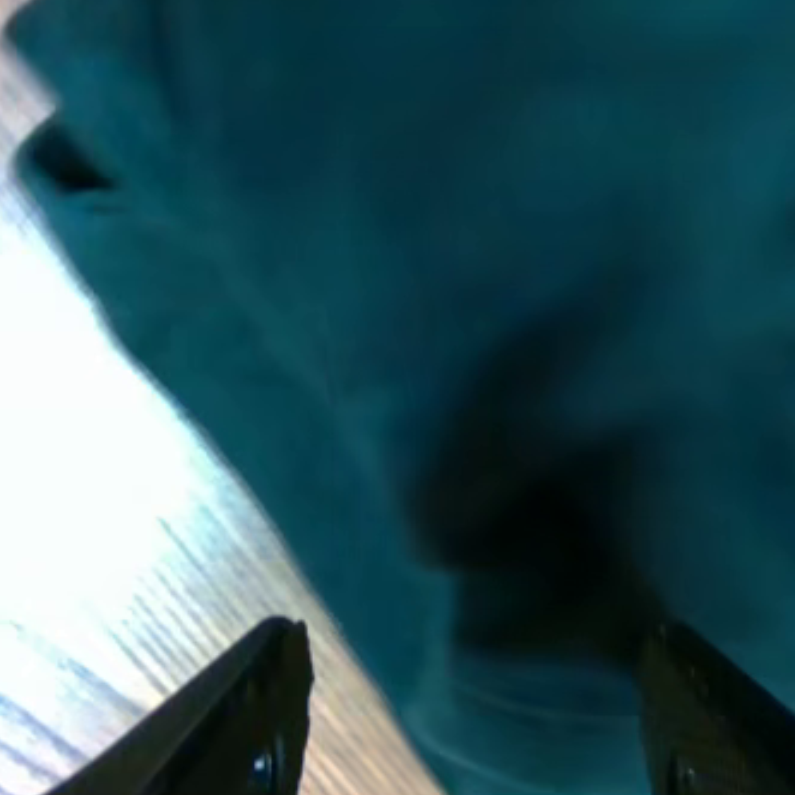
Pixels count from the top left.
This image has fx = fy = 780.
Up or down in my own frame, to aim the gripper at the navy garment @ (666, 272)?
Up
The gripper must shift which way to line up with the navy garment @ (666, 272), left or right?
Right
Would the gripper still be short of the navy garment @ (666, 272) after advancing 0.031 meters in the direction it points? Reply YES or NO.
YES
